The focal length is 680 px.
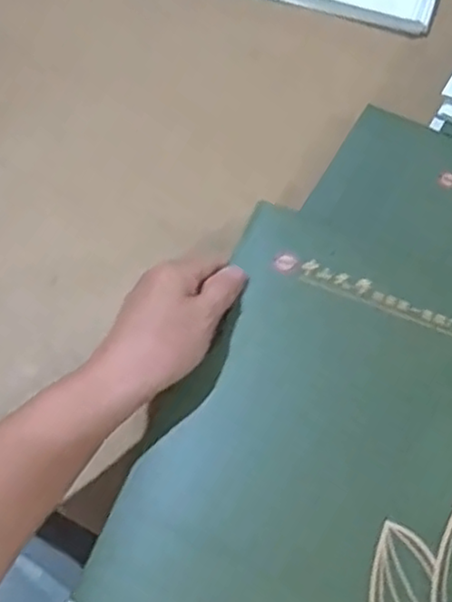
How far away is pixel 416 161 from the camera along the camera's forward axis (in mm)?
572

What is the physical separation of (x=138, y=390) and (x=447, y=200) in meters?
0.313

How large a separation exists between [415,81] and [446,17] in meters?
0.090

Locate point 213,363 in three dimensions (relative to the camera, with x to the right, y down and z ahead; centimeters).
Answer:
(-0.8, 4.0, 44.4)

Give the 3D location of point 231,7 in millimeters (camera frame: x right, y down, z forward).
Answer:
(6, -307, 706)

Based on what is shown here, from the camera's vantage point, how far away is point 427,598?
0.381 meters

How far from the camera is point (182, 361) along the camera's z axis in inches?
16.27

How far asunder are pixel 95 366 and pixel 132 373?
0.021 meters

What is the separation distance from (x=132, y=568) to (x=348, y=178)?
0.343 metres

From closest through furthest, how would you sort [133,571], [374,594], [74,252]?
[374,594], [133,571], [74,252]

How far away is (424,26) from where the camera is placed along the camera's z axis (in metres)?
0.658

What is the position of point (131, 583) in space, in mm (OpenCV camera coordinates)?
(-63, 188, 460)

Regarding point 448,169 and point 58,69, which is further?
point 58,69

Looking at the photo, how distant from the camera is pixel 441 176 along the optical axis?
1.847 feet

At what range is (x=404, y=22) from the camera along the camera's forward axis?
658mm

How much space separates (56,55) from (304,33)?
252 millimetres

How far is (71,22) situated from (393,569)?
0.600m

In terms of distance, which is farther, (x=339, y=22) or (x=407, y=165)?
(x=339, y=22)

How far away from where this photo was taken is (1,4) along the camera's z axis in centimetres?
67.2

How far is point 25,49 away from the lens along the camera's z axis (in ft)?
2.232

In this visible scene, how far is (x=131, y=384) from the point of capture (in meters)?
0.396

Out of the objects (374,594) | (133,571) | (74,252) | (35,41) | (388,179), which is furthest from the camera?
(35,41)

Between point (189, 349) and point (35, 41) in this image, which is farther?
point (35, 41)
